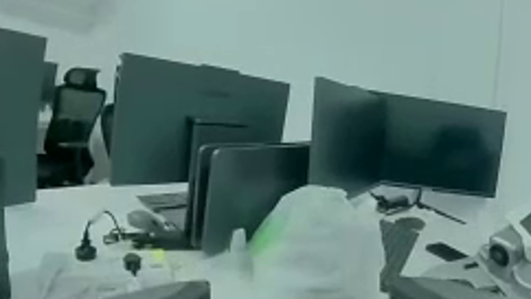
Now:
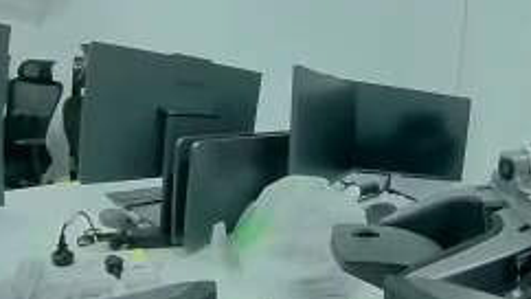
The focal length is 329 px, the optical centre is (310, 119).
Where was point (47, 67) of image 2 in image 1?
[92, 74]
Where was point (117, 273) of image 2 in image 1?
[134, 271]
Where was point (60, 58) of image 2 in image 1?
[104, 66]
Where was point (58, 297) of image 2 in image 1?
[75, 290]
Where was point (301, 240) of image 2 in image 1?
[313, 250]
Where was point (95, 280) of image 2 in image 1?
[113, 275]
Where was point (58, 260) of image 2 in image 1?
[81, 255]
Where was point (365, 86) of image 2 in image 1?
[395, 98]
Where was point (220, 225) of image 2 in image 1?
[240, 231]
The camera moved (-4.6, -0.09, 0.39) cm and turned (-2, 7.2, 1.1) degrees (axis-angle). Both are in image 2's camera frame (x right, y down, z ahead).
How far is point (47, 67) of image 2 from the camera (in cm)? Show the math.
In image 1: (92, 74)
Lens distortion: too large to triangulate
Depth ≈ 211.9 cm
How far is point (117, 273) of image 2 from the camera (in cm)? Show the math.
In image 1: (134, 271)
Lens distortion: too large to triangulate
Depth ≈ 47.1 cm
